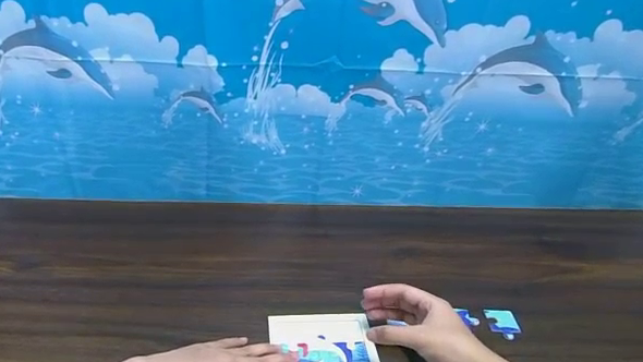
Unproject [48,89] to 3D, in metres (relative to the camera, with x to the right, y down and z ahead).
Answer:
(-0.355, -0.133, 0.625)

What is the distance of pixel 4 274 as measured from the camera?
60.6 cm

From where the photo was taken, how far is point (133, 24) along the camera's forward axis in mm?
576

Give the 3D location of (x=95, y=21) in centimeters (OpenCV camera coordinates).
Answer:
(-26.8, -21.2, 57.1)

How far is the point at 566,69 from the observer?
646 mm

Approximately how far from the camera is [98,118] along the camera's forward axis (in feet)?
2.157

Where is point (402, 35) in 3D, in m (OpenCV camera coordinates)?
(0.093, -0.191, 0.610)

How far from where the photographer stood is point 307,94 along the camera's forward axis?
0.654 metres

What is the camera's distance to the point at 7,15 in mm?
563

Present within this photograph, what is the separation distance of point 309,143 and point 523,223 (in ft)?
1.060

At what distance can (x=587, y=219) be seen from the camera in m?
0.788

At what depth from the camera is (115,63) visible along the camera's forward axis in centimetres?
60.8

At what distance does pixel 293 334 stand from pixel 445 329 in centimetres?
16.3

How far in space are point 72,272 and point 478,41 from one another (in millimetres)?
578

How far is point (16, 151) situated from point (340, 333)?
0.517 m

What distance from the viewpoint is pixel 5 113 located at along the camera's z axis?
647mm

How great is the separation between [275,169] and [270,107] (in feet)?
0.365
